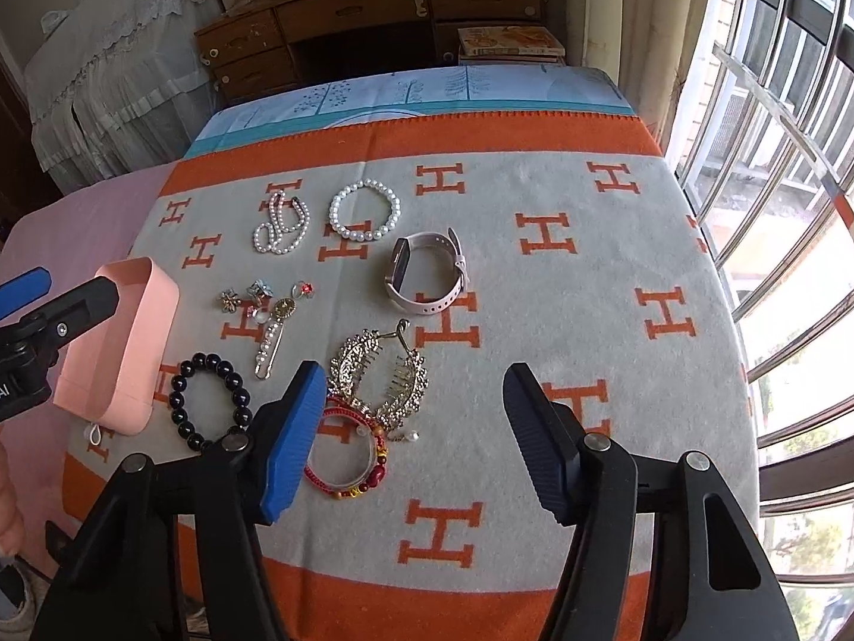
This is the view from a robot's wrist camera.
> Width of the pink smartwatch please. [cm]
6cm.
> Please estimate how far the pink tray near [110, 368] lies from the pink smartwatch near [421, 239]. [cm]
36cm.
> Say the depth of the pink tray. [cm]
29cm.
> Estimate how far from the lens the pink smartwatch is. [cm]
29cm.
